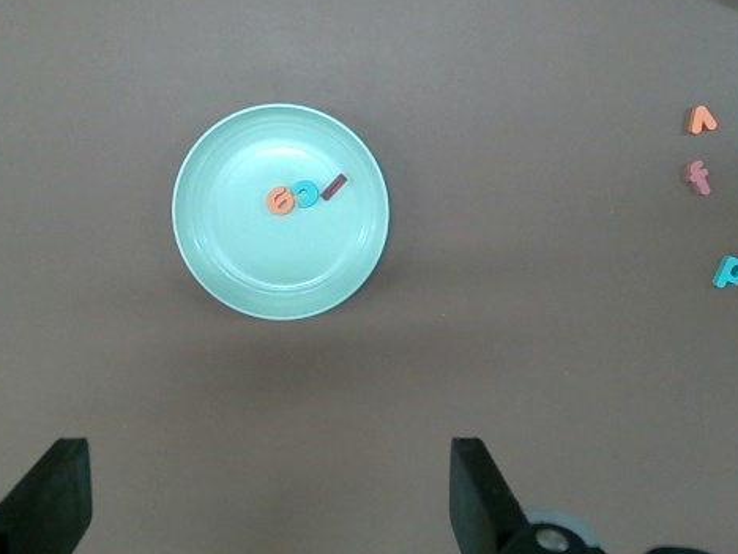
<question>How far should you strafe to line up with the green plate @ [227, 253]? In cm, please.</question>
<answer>I'd say 6.9 centimeters left.</answer>
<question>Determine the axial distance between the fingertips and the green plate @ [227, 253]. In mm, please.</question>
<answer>About 414 millimeters along the axis.</answer>
